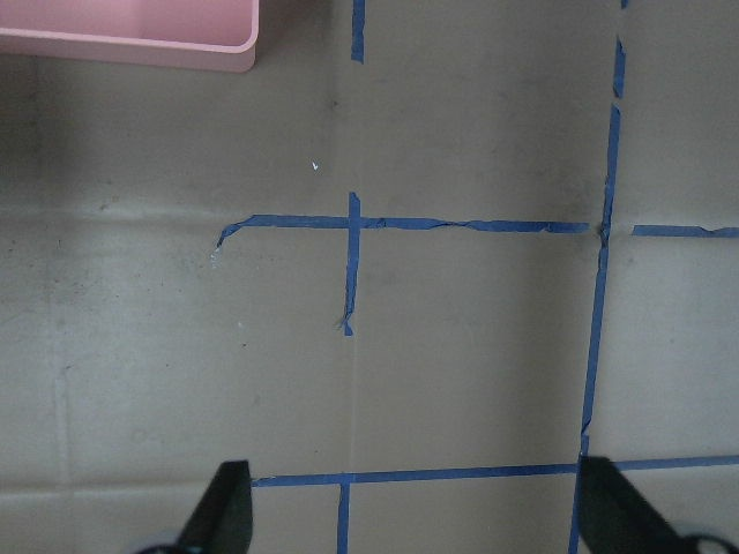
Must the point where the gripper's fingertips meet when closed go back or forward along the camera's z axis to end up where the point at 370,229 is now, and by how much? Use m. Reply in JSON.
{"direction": "forward", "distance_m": 0.312}

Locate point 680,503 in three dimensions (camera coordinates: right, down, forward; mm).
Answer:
(323, 245, 563)

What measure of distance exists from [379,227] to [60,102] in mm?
274

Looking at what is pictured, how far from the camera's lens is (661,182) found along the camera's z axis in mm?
505

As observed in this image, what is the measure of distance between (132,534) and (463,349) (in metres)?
0.35

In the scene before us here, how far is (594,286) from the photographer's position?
51.1cm

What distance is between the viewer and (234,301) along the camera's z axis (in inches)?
18.26

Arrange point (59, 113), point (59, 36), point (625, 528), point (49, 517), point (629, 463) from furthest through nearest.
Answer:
point (629, 463) → point (49, 517) → point (59, 113) → point (59, 36) → point (625, 528)

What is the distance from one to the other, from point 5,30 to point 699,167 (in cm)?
57.0

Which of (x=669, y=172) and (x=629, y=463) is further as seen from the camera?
(x=629, y=463)

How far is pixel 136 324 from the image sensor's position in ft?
1.49

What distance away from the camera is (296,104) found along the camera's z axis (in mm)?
447

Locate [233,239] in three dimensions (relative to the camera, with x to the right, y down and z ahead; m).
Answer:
(-0.122, -0.029, 0.456)

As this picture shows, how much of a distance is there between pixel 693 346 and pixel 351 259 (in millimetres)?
358

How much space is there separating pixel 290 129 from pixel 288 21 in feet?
0.28

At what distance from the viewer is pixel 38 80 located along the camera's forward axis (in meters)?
0.41

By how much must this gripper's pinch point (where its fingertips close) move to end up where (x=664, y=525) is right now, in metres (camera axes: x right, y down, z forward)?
(0.050, -0.007, -0.047)

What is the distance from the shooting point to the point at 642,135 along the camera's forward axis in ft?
1.62

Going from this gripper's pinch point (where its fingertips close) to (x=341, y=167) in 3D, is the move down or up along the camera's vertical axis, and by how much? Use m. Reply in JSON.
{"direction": "up", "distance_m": 0.151}

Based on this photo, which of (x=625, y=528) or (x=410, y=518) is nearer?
(x=625, y=528)

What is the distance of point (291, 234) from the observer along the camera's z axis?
1.517ft

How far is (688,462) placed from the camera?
557 mm

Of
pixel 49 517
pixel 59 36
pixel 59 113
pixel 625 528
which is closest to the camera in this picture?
pixel 625 528

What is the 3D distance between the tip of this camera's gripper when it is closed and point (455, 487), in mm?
397

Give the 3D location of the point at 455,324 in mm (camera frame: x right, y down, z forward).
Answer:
(74, 48, 497)

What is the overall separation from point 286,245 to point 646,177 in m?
0.34

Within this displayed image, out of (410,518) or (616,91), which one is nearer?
(616,91)
